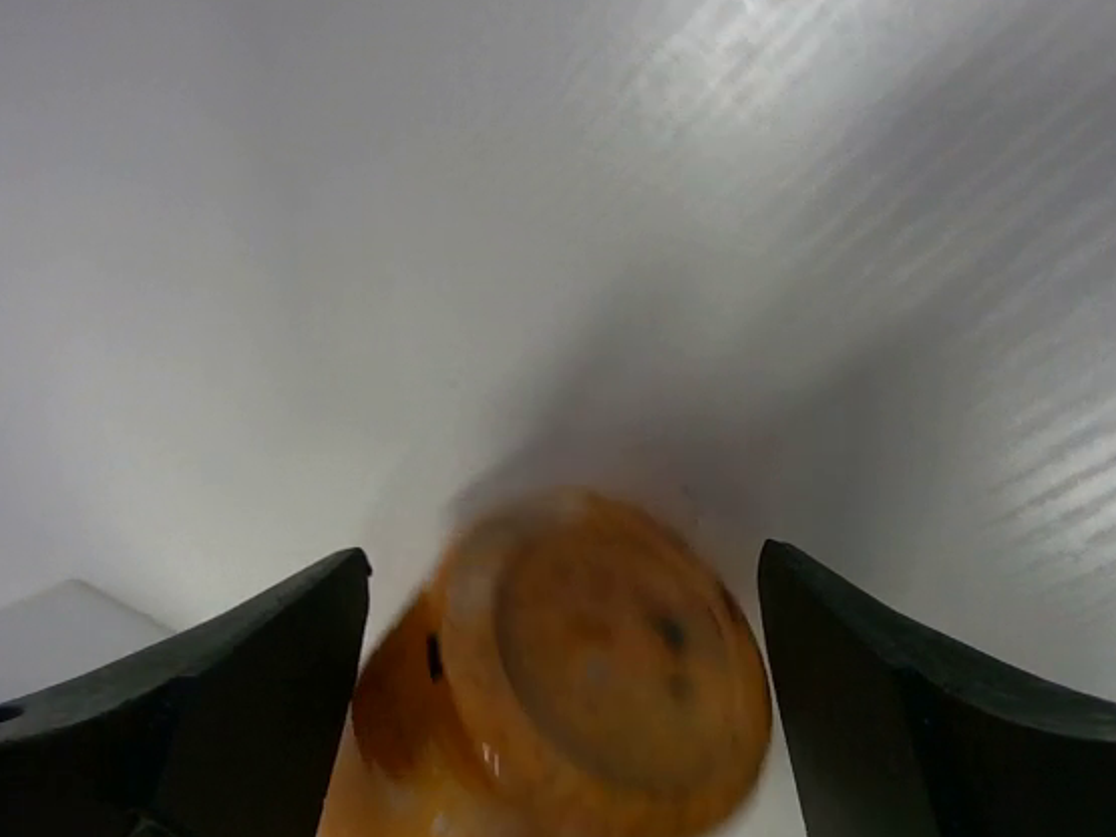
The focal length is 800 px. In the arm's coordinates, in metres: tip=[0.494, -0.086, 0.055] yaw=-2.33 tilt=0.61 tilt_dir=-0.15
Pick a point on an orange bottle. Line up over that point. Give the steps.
Orange bottle: at (558, 725)
Where the gripper would land: (563, 561)
Gap right in the picture ~ 0.016 m
Gap up in the picture ~ -0.001 m
Picture right, in the arm's axes = (cos(yaw), sin(yaw)) = (cos(-2.33), sin(-2.33)) = (-0.688, -0.725)
Picture up, in the arm's axes = (-sin(yaw), cos(yaw)) = (0.725, -0.688)
Move = gap right * picture right + gap up * picture up = 0.016 * (-0.688, -0.725) + (-0.001) * (0.725, -0.688) = (-0.012, -0.011) m
Goal = tip + move = (0.494, -0.086) + (-0.012, -0.011) = (0.482, -0.097) m
Distance to move = sqrt((-0.012)**2 + (-0.011)**2) = 0.016 m
Lined up before moving (within 0.02 m)? 0.016 < 0.02, so yes
